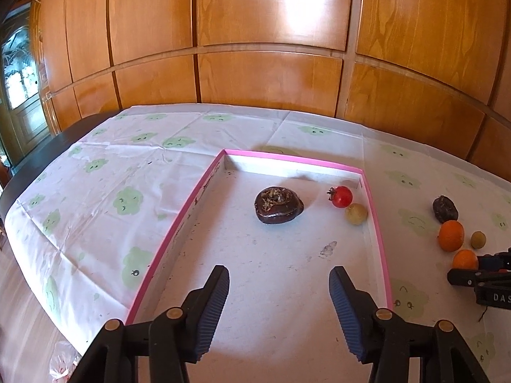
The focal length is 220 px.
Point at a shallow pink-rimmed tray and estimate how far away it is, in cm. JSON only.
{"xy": [375, 234], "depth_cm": 19.7}
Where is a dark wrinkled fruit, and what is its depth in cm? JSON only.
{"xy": [278, 205], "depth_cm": 21.6}
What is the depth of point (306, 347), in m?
0.145
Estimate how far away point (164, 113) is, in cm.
48.1
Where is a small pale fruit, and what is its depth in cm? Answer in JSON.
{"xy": [356, 213], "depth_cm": 22.7}
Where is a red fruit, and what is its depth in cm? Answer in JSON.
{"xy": [341, 196], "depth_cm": 24.1}
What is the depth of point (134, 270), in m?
0.179
